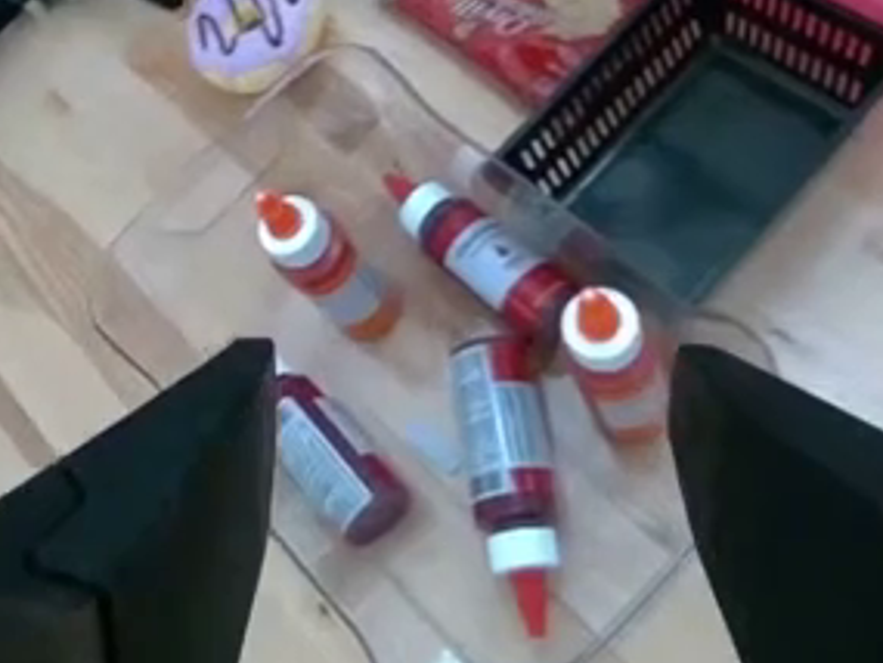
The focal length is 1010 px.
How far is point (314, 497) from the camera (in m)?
0.435
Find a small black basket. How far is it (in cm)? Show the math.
Position in the image: (680, 140)
Endpoints: (622, 26), (800, 185)
Size in the image = √((800 − 622)² + (185 − 26)²) = 239 px
Physical size ≈ 10.9 cm
Distance = focal length × physical size / size in the image = 1010 × 10.9 / 239 = 46.1 cm
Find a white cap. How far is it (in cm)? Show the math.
Position in the image: (605, 357)
Endpoints: (562, 329), (639, 329)
Size in the image = 639 − 562 = 77 px
Physical size ≈ 2.7 cm
Distance = focal length × physical size / size in the image = 1010 × 2.7 / 77 = 35.4 cm
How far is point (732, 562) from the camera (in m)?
0.091
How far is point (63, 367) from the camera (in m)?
0.549
